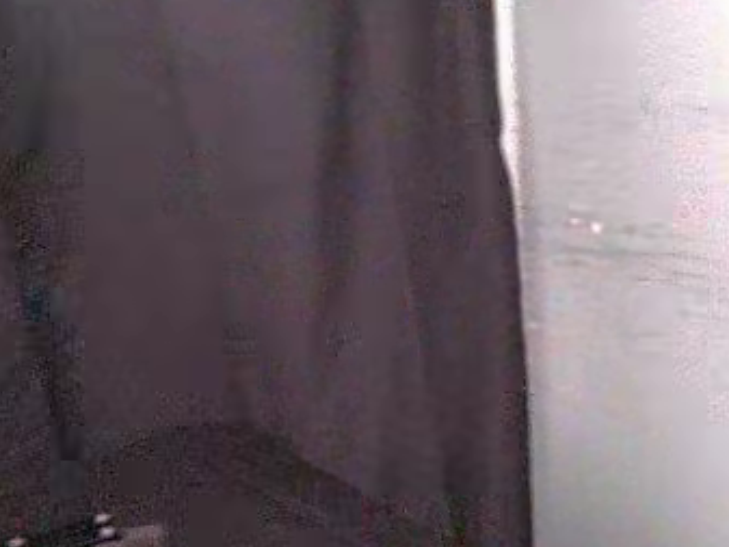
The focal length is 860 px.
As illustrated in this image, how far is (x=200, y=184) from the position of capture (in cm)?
83.9

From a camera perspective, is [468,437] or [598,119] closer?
[598,119]

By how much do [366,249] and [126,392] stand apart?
28.7cm

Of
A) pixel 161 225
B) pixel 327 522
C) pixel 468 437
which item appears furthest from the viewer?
pixel 468 437

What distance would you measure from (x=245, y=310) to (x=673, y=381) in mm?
429

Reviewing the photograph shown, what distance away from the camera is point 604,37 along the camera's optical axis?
790 millimetres

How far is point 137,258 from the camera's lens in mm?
830

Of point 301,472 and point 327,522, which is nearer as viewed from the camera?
point 327,522

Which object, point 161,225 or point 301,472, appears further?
point 161,225

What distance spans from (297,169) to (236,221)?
0.263ft

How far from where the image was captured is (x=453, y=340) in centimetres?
91.3

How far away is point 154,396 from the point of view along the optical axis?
2.852ft

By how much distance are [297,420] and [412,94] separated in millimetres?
366

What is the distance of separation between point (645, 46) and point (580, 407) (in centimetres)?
36.7

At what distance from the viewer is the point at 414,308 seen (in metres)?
0.92

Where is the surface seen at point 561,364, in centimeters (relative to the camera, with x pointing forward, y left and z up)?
(90.5, -21.0, -9.8)

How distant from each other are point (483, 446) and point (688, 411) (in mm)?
229

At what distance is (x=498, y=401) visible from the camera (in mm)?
912

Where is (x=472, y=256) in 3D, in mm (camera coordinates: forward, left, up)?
(889, -112, 17)

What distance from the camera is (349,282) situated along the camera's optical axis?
2.970 ft

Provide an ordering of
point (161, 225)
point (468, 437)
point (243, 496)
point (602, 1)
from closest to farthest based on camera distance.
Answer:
point (243, 496) < point (602, 1) < point (161, 225) < point (468, 437)

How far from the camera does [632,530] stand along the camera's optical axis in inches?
34.11

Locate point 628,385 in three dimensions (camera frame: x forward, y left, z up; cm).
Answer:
(83.8, -26.1, -11.2)
